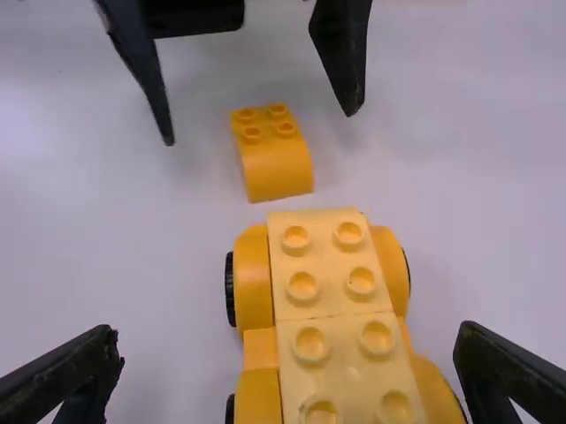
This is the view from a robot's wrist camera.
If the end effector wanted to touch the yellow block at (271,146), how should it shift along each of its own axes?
Left by 0.3 in, up by 1.2 in and forward by 3.6 in
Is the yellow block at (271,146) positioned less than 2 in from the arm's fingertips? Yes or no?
No
